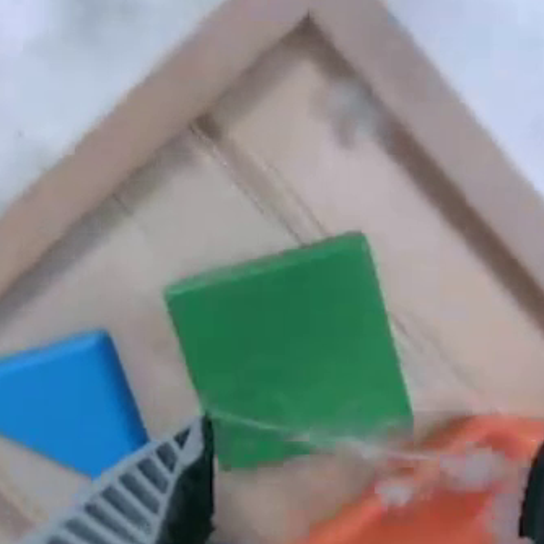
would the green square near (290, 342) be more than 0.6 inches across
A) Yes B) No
A
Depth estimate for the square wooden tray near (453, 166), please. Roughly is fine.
5 inches
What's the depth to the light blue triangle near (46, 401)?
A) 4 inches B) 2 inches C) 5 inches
C
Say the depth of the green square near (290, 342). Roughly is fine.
5 inches
